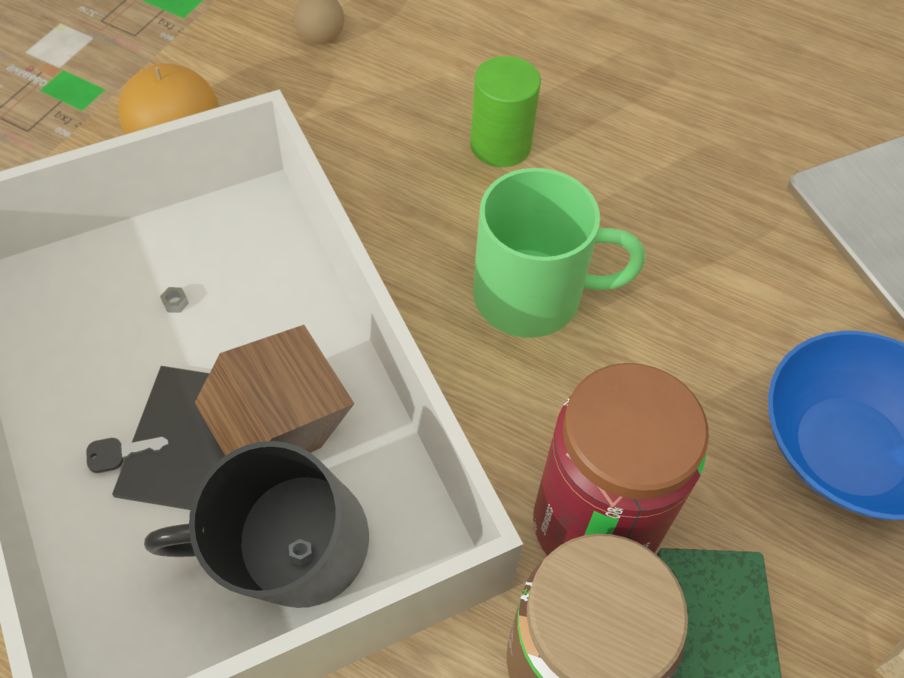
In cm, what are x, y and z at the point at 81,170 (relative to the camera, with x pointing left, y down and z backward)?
(25.6, -11.6, -66.8)

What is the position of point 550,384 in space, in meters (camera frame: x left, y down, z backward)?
(-0.067, 0.031, -0.661)

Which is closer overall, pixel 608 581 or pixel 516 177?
pixel 608 581

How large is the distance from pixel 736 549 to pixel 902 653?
0.352 ft

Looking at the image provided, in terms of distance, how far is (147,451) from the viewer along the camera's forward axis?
61.5cm

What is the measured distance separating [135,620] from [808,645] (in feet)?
1.30

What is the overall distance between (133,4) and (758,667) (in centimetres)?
190.7

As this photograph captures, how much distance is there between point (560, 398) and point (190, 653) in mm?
283

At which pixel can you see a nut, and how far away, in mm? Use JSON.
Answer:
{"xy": [298, 547], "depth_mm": 572}

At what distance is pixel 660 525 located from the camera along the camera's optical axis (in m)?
0.52

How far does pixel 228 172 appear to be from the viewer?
731 millimetres

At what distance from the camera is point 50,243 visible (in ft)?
2.32

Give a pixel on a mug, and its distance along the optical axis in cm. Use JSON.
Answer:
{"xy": [264, 523], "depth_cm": 58.2}

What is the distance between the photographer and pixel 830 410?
0.65 m

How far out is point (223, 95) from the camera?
80.1cm

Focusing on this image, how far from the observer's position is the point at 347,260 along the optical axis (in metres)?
0.65

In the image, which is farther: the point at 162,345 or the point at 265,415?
the point at 162,345

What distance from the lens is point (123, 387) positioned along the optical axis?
64.5 centimetres

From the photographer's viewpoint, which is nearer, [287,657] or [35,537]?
[287,657]
